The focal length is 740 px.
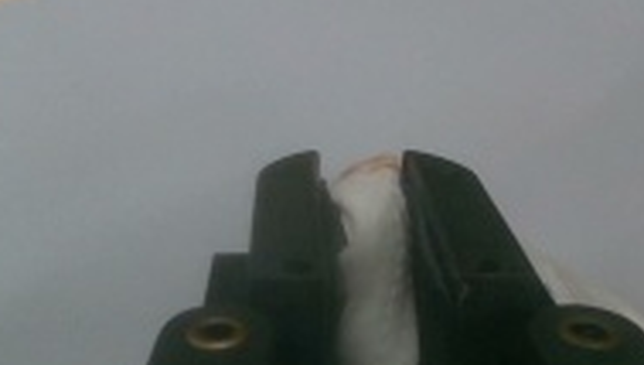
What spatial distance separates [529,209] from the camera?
0.835ft

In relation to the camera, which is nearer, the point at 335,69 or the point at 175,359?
the point at 175,359

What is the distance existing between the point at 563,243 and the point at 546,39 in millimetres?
117

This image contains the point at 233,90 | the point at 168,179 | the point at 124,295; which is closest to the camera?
the point at 124,295

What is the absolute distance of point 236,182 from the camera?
23.7 centimetres

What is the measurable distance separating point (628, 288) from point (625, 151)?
0.067 metres

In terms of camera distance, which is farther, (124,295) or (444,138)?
(444,138)

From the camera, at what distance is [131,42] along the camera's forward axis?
0.272m

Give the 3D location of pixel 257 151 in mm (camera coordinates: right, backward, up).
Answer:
(-22, -248, 10)

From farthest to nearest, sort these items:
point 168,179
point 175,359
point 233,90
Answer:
point 233,90
point 168,179
point 175,359

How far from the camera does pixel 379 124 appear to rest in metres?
0.268

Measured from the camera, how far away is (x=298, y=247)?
83 mm

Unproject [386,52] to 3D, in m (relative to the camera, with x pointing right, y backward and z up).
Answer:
(0.026, -0.298, 0.052)

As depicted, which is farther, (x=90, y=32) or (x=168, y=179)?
(x=90, y=32)

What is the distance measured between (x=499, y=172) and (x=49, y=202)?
0.151 meters

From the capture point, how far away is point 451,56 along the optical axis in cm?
30.5

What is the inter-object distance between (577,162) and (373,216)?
0.657ft

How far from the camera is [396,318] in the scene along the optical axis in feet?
0.292

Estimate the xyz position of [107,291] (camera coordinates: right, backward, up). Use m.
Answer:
(-0.059, -0.201, -0.030)

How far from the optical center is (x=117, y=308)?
0.198 m

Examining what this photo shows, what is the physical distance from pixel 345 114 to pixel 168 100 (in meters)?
0.063

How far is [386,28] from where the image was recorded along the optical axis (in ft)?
1.014

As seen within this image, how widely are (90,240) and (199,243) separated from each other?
3.1 cm
